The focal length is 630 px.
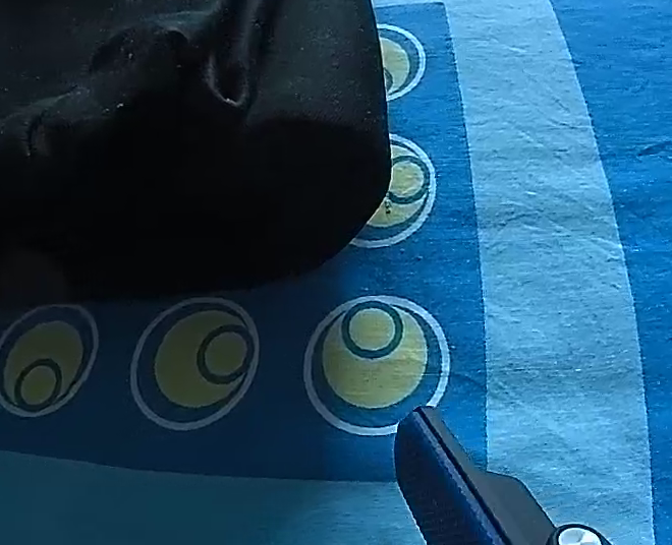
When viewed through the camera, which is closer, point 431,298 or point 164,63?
point 164,63

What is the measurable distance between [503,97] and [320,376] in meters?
0.10

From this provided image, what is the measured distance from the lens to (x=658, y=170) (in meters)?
0.16

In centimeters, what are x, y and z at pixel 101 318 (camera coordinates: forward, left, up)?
(16.2, 6.4, -1.3)

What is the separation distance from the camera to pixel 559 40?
0.19m

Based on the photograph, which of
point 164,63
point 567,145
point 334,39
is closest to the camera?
point 164,63

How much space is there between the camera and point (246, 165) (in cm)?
12.7

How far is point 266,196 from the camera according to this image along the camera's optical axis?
0.437ft

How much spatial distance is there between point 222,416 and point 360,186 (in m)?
0.06

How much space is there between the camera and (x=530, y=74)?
18.5cm

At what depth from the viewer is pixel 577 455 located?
0.13m

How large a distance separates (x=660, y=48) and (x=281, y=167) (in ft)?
0.49

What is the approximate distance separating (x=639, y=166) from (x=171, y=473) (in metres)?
0.15

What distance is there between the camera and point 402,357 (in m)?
0.15

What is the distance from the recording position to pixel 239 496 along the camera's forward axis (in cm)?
13.5

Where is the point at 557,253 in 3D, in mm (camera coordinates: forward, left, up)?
(156, -58, 4)

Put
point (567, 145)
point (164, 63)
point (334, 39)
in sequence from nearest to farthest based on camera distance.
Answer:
point (164, 63) → point (334, 39) → point (567, 145)

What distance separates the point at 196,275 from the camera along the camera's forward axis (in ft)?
0.51

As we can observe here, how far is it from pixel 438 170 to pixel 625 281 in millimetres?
60

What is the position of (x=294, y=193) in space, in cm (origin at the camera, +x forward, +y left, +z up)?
(13.3, 0.9, 1.7)

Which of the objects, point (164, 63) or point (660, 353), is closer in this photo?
point (164, 63)

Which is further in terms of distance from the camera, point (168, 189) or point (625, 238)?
point (625, 238)

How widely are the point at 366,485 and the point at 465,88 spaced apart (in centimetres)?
12.0
